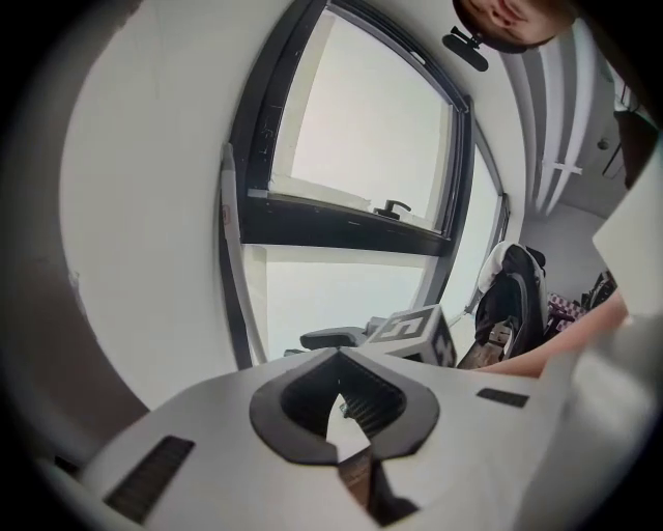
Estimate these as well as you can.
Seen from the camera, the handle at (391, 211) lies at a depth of 503 millimetres.
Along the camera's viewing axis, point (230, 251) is 215 millimetres out.
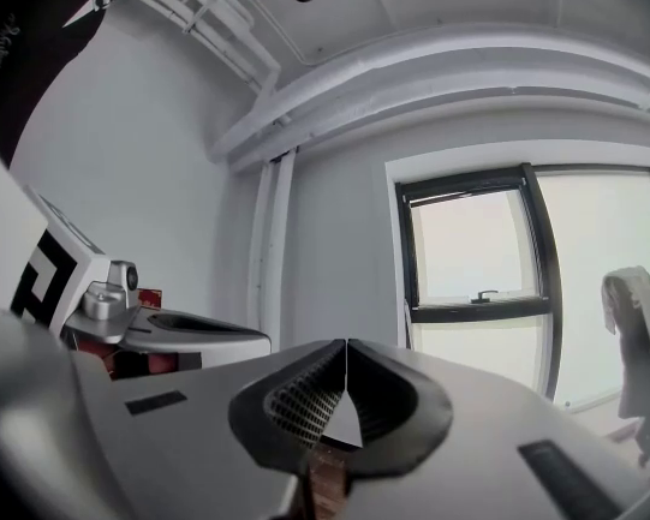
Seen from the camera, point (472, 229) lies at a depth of 940 millimetres.
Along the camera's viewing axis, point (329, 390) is 84 millimetres out.
